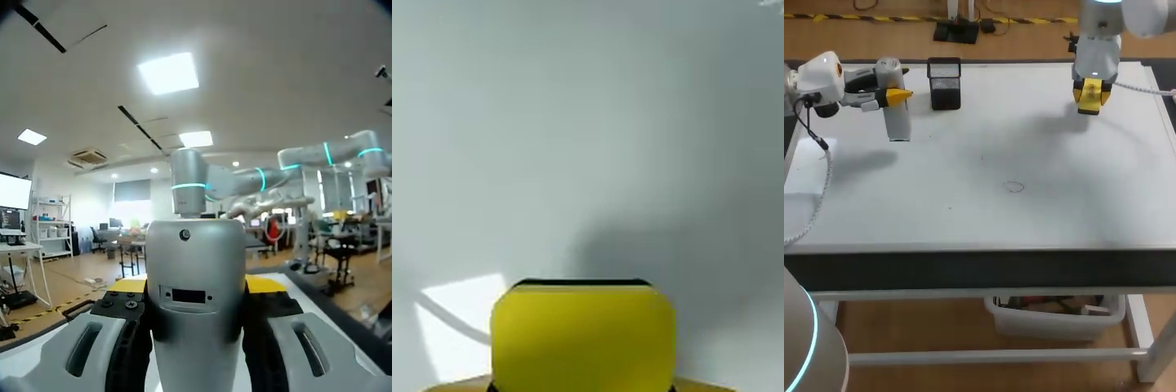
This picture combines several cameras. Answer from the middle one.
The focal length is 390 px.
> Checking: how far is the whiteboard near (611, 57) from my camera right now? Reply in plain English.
Relative to the camera, the whiteboard near (611, 57) sits at a depth of 17.2 centimetres.
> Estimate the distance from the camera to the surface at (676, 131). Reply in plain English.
The distance between the camera and the surface at (676, 131) comes out to 16.9 centimetres.
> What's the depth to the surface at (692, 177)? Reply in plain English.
The camera sees the surface at (692, 177) at a depth of 16.7 centimetres.
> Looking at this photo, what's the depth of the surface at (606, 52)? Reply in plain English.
The range from the camera to the surface at (606, 52) is 17.3 centimetres.
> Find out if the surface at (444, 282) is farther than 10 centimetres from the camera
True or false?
True.
